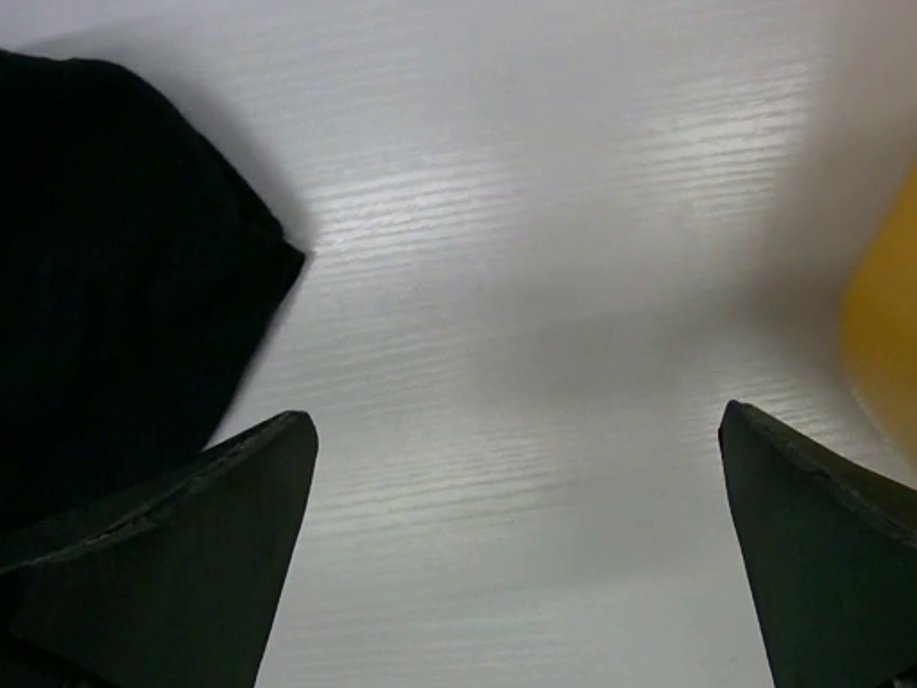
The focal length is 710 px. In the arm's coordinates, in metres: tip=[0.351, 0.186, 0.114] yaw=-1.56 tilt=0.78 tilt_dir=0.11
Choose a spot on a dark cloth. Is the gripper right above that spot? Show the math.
Dark cloth: pixel (129, 269)
Spot straight below the gripper: (551, 365)
Offset right in the picture ≈ -0.129 m
Offset up in the picture ≈ 0.033 m
Picture right, in the arm's axes = (cos(yaw), sin(yaw)) = (cos(-1.56), sin(-1.56)) = (0.011, -1.000)
Picture up, in the arm's axes = (-sin(yaw), cos(yaw)) = (1.000, 0.011)
Move = offset right × picture right + offset up × picture up = -0.129 × (0.011, -1.000) + 0.033 × (1.000, 0.011) = (0.032, 0.129) m
Goal = tip + move = (0.351, 0.186) + (0.032, 0.129) = (0.383, 0.315) m
Length of the move = √(0.032² + 0.129²) = 0.133 m
Lined up (within 0.02 m)? 0.133 ≥ 0.02, so no
